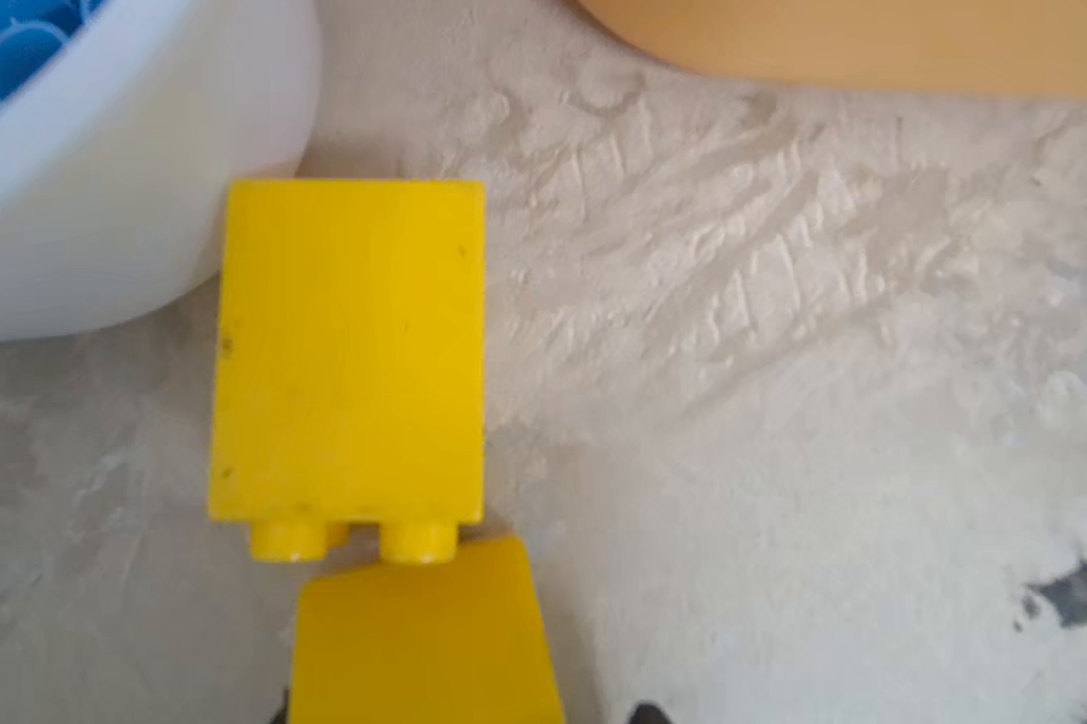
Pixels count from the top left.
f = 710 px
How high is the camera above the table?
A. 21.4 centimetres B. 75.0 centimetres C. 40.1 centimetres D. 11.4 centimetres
D.
